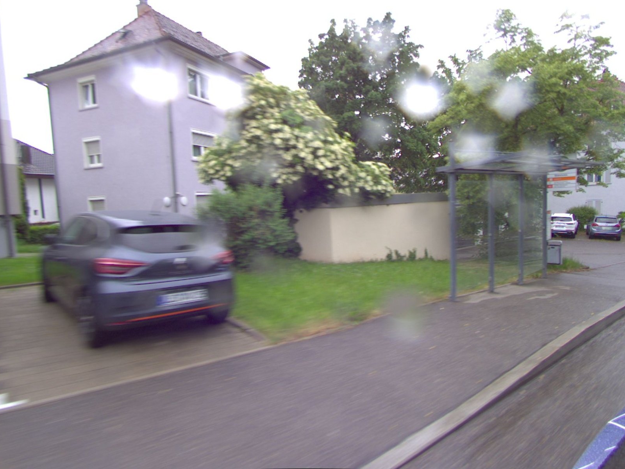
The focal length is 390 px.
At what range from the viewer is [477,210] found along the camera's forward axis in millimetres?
11721

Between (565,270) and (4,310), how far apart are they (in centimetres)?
1289

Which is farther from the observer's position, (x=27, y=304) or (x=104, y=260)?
(x=27, y=304)

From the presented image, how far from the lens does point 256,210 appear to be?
25.6 ft

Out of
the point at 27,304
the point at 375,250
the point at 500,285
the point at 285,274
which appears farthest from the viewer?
the point at 375,250

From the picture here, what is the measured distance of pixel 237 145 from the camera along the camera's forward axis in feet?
31.0

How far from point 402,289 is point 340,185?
3790 millimetres

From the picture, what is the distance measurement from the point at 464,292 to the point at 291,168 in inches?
182

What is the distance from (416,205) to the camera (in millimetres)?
12436

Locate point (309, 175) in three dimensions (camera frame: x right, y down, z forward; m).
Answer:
(-0.08, -1.45, 9.80)

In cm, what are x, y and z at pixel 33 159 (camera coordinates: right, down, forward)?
(-2492, -646, 3438)

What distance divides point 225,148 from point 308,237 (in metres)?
3.34

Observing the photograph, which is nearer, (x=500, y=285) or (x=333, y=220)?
(x=500, y=285)

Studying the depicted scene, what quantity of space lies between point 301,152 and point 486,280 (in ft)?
16.5

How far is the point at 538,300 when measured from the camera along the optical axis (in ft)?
22.8

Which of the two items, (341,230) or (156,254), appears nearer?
(156,254)

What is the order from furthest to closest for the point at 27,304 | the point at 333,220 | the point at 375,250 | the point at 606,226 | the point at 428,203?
the point at 606,226, the point at 428,203, the point at 375,250, the point at 333,220, the point at 27,304

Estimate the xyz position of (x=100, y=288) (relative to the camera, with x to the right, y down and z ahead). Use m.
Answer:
(-2.14, 0.52, 3.91)

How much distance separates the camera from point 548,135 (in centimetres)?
1118

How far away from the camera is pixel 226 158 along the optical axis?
32.2 feet

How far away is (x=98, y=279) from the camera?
13.3 feet

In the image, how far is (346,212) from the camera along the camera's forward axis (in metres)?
10.6

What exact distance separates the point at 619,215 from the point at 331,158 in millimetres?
31008
